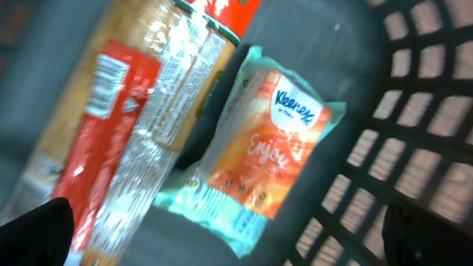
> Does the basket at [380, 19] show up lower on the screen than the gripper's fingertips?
No.
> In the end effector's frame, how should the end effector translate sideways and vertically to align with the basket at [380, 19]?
Right 11.2 cm, up 4.0 cm.
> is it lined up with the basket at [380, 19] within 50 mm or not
No.
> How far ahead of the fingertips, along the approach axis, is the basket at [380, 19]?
13.9 cm.
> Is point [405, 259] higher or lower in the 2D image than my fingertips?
Lower.
